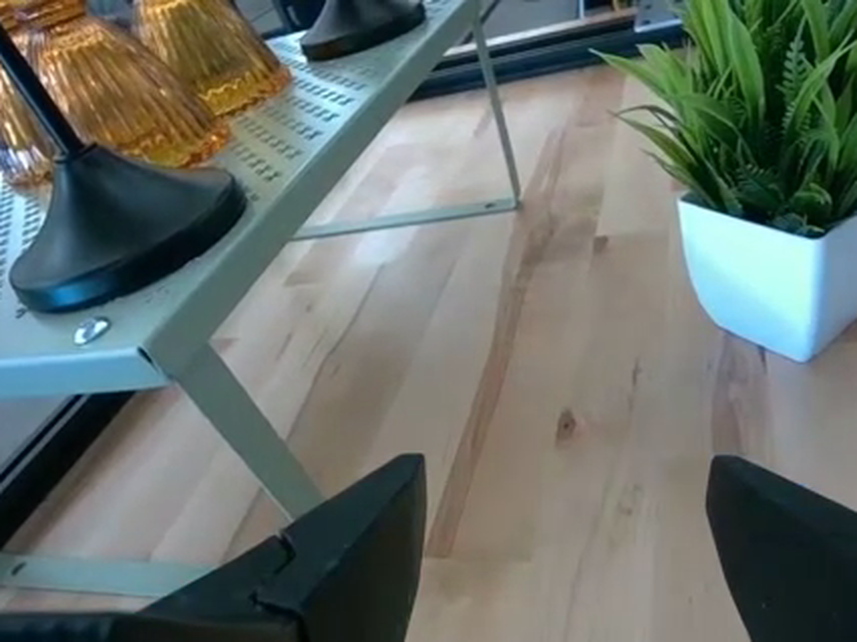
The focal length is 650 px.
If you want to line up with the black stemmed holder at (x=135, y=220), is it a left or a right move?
left
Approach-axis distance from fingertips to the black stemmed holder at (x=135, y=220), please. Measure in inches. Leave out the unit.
3
